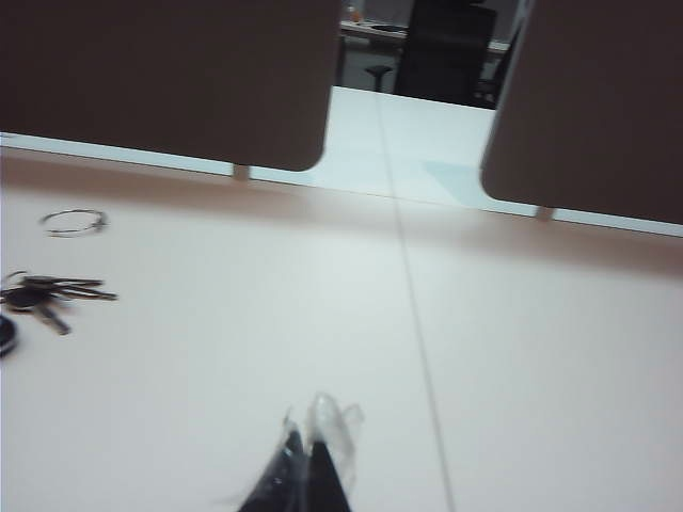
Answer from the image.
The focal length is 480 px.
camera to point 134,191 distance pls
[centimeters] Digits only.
54.5

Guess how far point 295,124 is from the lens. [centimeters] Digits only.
56.8

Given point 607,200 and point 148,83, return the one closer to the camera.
point 148,83

